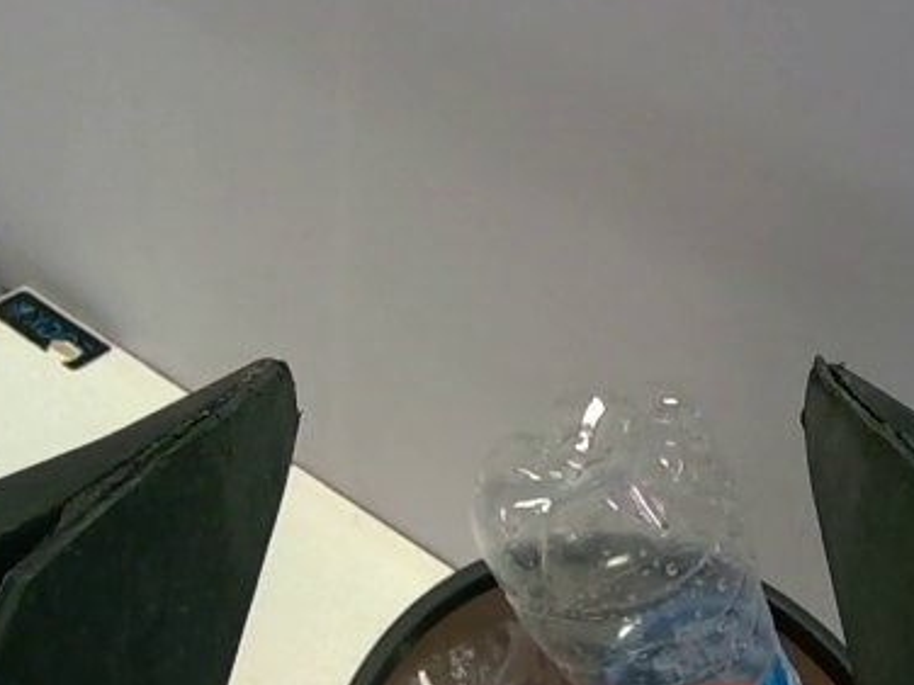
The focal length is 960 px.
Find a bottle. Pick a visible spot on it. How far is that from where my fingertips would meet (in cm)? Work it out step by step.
Where the fingertips would meet: pixel (548, 385), depth: about 14.9 cm
Bottle: pixel (672, 591), depth: about 24.4 cm
Forward = object depth - fingertip depth = 24.4 - 14.9 = 9.5 cm
Right of the fingertips: about 2.8 cm
Down from the fingertips: about 6.4 cm
Total distance = sqrt(forward^2 + right^2 + down^2) = sqrt(9.5^2 + 2.8^2 + 6.4^2) = 11.8 cm
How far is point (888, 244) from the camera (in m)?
0.37
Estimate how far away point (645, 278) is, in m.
0.45
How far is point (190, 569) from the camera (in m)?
0.11
